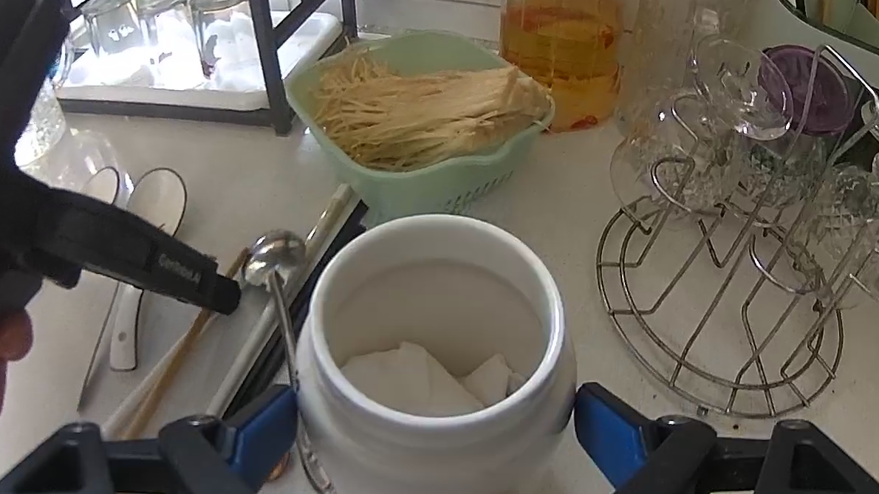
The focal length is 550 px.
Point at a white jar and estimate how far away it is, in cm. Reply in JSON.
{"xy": [455, 286], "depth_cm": 15.3}
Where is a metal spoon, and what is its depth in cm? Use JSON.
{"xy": [278, 253], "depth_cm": 29.3}
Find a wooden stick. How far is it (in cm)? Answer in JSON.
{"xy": [168, 376], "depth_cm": 25.9}
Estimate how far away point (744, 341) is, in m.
0.273
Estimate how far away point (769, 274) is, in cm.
30.2
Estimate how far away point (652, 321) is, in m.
0.285
